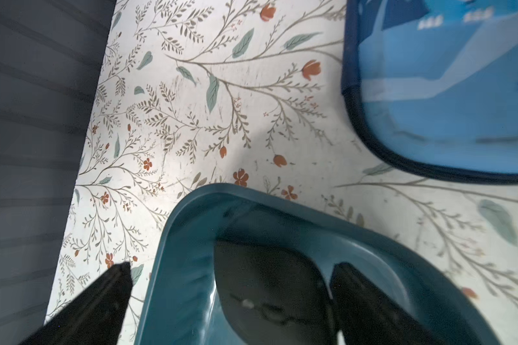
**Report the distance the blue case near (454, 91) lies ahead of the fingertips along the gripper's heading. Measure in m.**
0.046 meters

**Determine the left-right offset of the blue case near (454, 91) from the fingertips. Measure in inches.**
4.4 inches to the right

